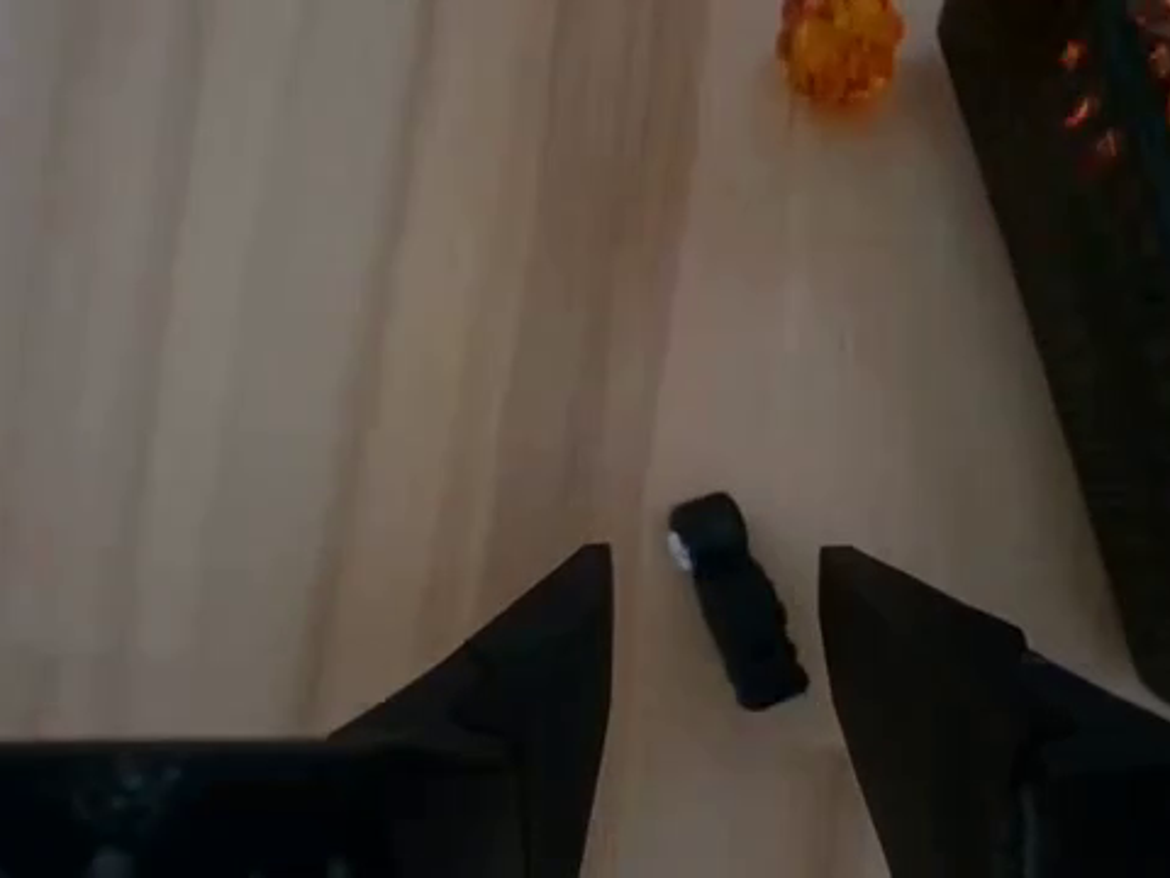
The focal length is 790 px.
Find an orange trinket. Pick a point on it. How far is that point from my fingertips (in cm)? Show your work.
Where the fingertips would meet: pixel (737, 584), depth ≈ 11.0 cm
Orange trinket: pixel (839, 45), depth ≈ 14.1 cm
Ahead = object depth − fingertip depth = 14.1 − 11.0 = 3.1 cm
Right of the fingertips ≈ 2.1 cm
Down from the fingertips ≈ -9.1 cm
Distance = √(ahead² + right² + down²) = √(3.1² + 2.1² + (-9.1)²) = 9.8 cm
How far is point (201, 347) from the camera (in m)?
0.134
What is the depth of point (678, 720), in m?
0.135
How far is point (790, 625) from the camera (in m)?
0.138
